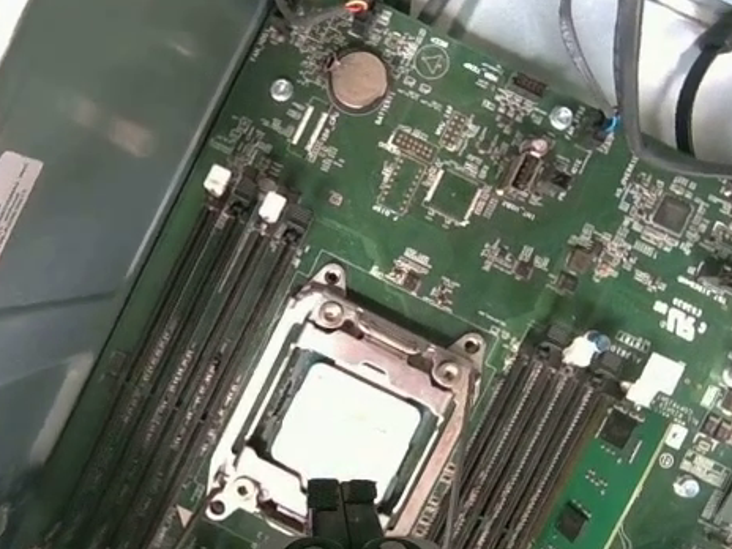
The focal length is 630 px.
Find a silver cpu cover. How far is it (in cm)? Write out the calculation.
Position in the image: (351, 396)
Opposite edges: (249, 380), (444, 470)
Span in the image = √((444 − 249)² + (470 − 380)²) = 215 px
Real span ≈ 7.7 cm
Distance from the camera = focal length × real span / span in the image = 630 × 7.7 / 215 = 22.6 cm
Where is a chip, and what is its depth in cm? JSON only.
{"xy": [674, 210], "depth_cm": 22.4}
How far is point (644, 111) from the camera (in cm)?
23.7
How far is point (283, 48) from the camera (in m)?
0.23
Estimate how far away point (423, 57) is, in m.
0.23
